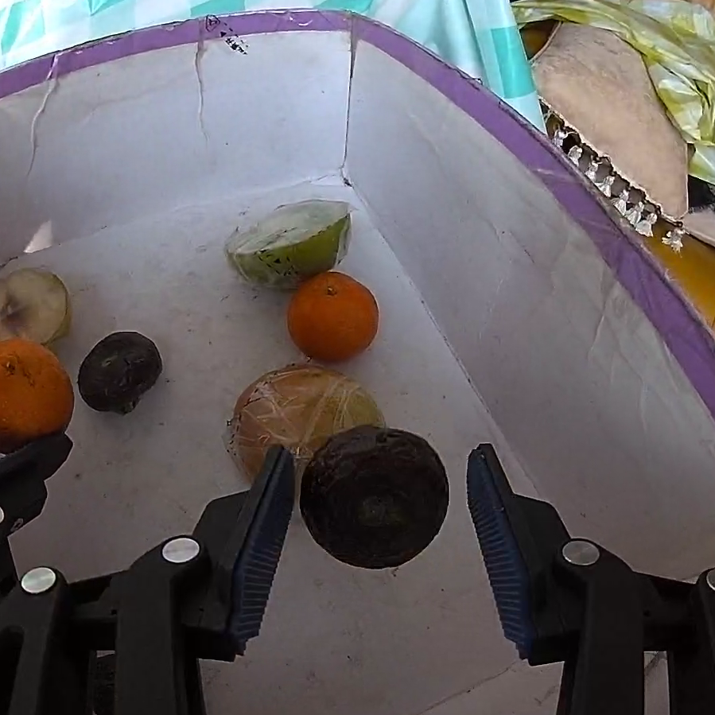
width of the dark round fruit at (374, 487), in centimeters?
Around 3 cm
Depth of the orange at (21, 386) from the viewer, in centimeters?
Around 11 cm
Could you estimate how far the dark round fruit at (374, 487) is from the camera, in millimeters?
Around 105 mm
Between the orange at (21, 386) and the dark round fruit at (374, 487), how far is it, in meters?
Around 0.11 m
